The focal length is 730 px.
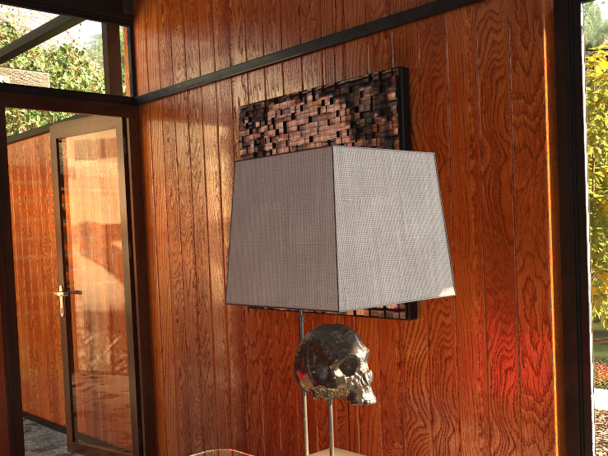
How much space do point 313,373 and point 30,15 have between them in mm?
2882

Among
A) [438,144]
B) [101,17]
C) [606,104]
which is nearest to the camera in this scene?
[606,104]

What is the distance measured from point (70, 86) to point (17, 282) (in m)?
2.08

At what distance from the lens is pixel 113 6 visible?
12.6 feet

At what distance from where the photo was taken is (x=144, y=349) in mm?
3878

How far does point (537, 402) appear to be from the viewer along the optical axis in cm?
218

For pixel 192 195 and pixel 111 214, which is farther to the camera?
pixel 111 214

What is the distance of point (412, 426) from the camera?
2558mm

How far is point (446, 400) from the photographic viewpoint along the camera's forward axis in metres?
2.44

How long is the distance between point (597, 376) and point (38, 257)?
12.8 ft

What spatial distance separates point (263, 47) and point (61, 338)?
2.23m

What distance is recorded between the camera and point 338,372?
135 centimetres

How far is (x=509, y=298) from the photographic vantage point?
2.25 metres

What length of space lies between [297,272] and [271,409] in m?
2.03

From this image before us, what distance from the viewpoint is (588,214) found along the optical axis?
84.0 inches

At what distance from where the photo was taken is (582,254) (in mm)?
2145

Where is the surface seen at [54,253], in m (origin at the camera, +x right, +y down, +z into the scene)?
(-1.60, 0.16, 4.77)

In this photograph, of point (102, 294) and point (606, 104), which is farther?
point (102, 294)

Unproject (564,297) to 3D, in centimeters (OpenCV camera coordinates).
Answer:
(79, 21, 217)

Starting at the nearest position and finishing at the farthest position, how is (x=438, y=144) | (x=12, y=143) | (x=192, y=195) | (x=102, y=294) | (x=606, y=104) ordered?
(x=606, y=104) < (x=438, y=144) < (x=192, y=195) < (x=102, y=294) < (x=12, y=143)

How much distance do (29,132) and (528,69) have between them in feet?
12.2

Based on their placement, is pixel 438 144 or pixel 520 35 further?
pixel 438 144

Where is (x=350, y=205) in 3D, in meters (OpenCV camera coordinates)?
(0.08, -0.04, 1.23)
